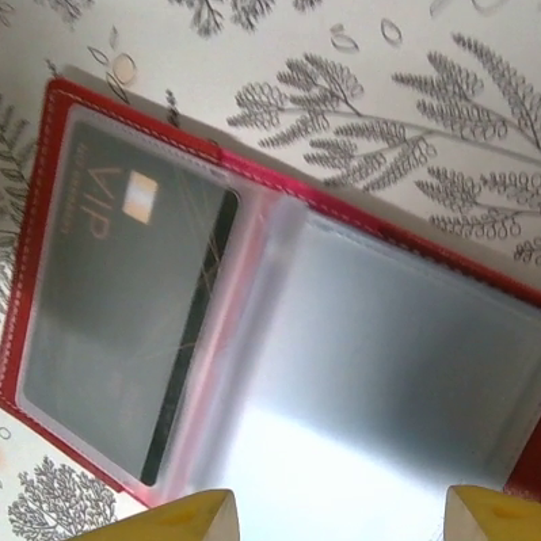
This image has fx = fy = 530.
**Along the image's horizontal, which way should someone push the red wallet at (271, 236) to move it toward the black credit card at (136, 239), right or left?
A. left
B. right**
A

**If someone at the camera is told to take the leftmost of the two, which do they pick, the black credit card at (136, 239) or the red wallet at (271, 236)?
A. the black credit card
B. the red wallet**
A

